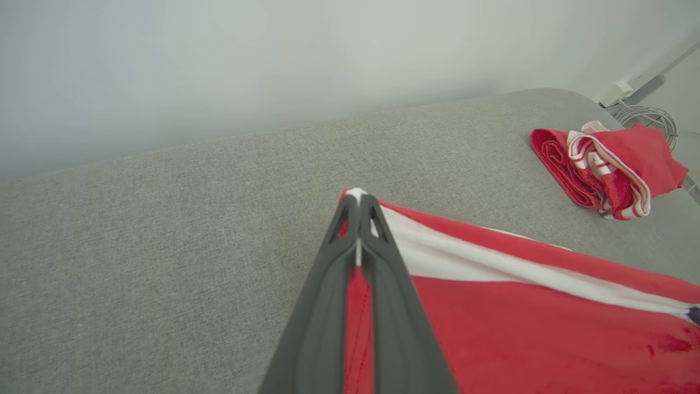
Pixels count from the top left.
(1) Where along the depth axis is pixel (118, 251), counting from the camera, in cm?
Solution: 17.7
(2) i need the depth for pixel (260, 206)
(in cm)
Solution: 21.5
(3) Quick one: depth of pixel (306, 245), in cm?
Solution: 20.4
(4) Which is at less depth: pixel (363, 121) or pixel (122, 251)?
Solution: pixel (122, 251)
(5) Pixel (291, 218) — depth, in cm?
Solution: 21.4
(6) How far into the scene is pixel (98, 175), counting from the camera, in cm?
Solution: 20.6
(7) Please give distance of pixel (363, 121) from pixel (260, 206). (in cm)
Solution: 15.0
